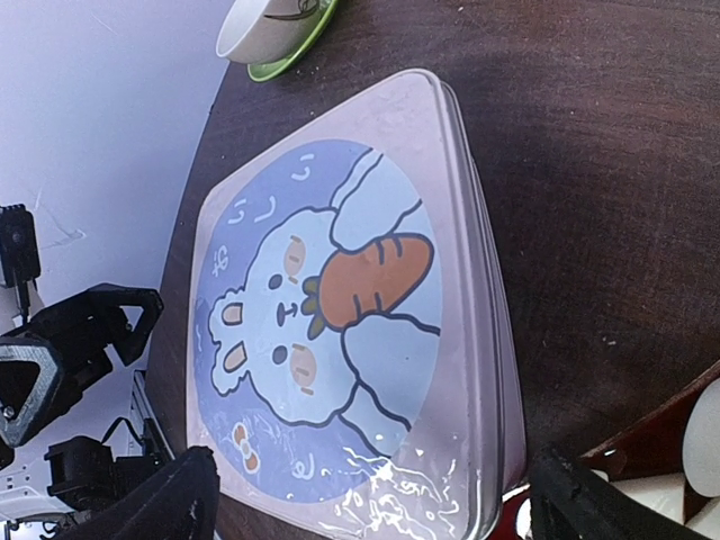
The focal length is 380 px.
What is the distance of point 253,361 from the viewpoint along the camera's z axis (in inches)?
6.35

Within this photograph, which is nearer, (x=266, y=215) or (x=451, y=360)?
(x=451, y=360)

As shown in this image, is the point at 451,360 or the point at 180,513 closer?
the point at 180,513

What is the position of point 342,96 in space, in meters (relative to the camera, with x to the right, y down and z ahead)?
(-0.017, -0.128, 0.267)

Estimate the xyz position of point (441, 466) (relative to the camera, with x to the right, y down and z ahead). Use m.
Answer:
(0.022, 0.058, 0.099)

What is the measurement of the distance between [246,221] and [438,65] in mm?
145

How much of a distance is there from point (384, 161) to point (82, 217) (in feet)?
1.683

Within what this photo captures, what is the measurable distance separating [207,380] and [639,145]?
0.770 ft

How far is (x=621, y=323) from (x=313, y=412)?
122mm

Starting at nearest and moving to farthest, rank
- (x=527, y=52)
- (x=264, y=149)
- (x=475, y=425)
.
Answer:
(x=475, y=425) → (x=527, y=52) → (x=264, y=149)

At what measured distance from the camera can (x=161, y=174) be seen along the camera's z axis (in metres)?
0.507

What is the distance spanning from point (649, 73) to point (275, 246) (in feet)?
0.618

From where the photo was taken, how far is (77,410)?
493 millimetres

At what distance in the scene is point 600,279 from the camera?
13.2 centimetres

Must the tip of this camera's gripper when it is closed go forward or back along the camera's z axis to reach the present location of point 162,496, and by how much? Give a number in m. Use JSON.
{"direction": "back", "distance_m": 0.027}

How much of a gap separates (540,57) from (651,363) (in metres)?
0.152

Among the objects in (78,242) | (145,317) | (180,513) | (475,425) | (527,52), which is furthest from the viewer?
(78,242)

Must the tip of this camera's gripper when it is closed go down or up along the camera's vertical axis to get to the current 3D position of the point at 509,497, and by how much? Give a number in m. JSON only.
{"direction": "down", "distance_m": 0.033}

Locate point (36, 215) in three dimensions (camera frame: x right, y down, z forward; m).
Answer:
(-0.459, -0.073, 0.390)

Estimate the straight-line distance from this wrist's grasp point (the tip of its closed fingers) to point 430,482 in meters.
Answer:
0.021

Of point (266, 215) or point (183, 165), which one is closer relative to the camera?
point (266, 215)

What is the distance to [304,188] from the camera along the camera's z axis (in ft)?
0.536

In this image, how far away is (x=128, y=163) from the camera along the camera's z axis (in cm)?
46.8

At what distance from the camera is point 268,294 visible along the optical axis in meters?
0.163

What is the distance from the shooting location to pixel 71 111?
0.389 m

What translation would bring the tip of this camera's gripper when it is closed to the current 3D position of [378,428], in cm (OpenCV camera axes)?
(0.2, -0.3, 2.3)

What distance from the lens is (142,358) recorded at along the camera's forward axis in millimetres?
549
